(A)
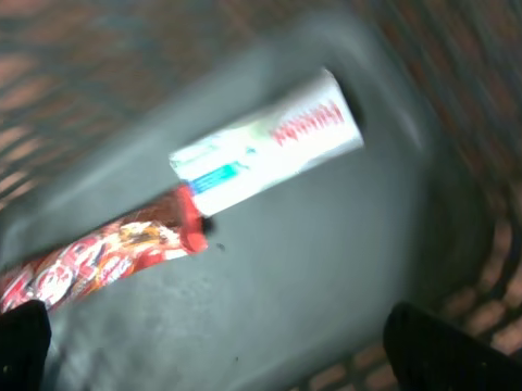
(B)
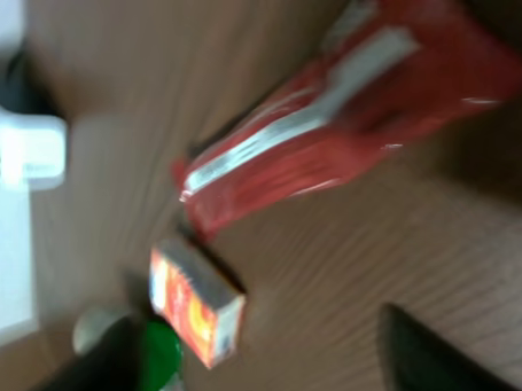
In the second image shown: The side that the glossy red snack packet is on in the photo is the right.
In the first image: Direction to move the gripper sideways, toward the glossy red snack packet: left.
